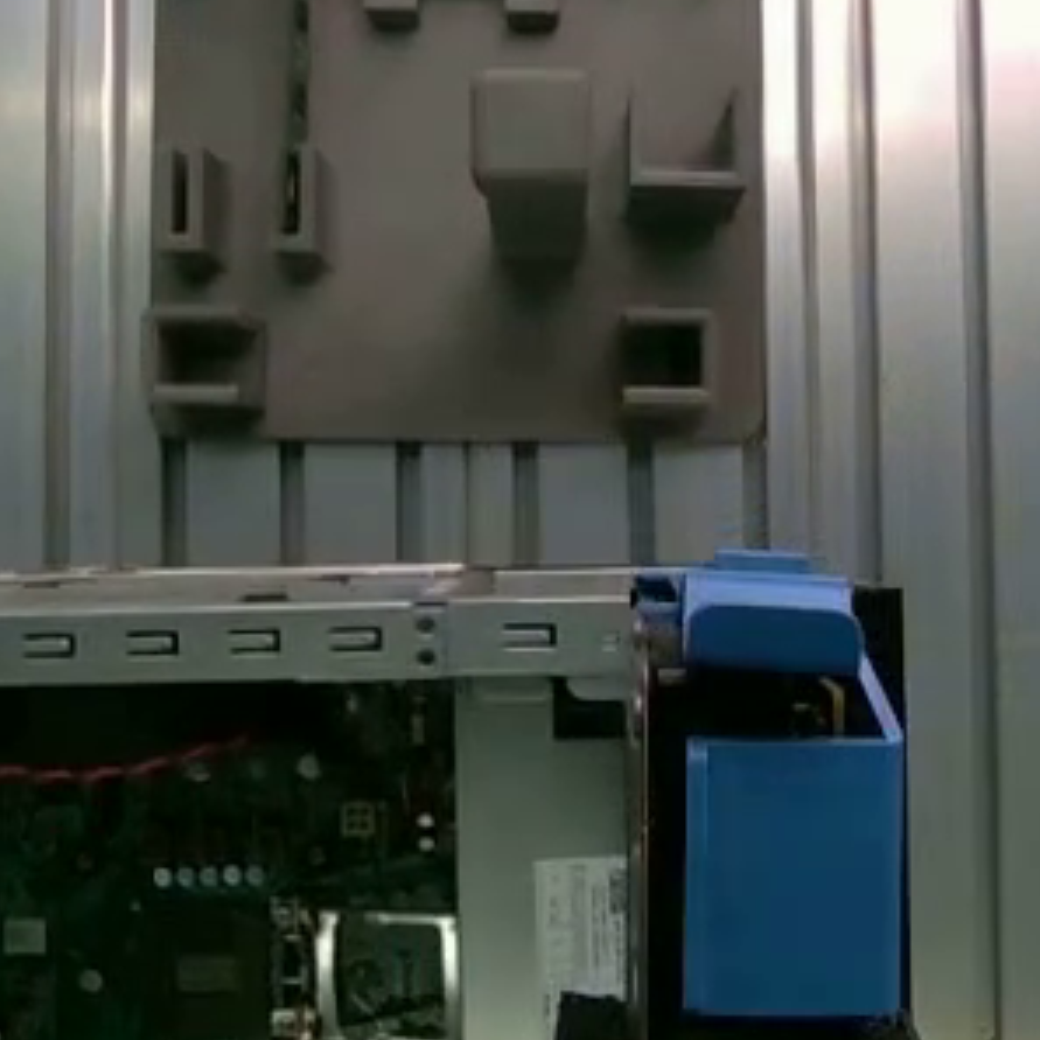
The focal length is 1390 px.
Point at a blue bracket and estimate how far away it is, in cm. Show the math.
Pixel: (793, 824)
Endpoints: (689, 787), (903, 785)
Size in pixels = sqrt((903 - 689)^2 + (787 - 785)^2) = 214 px
Real size ≈ 2.0 cm
Distance from the camera = focal length * real size / size in pixels = 1390 * 2.0 / 214 = 13.0 cm
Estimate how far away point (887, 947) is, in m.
0.131
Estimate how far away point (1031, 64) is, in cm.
49.3
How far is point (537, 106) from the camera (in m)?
0.336
